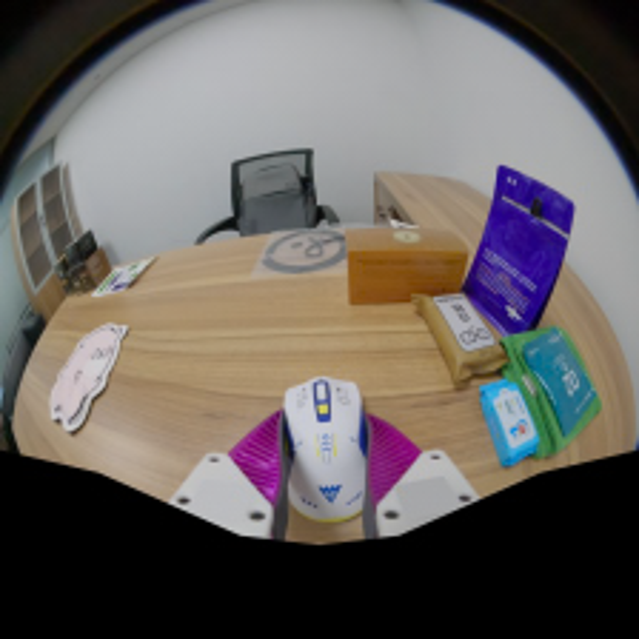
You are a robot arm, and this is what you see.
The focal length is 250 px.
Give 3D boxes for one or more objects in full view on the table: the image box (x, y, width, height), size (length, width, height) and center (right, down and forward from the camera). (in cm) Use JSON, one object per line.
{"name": "brown paper package", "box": [411, 294, 97, 94], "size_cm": [12.8, 6.2, 3.1], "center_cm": [12.9, 2.4, 23.3]}

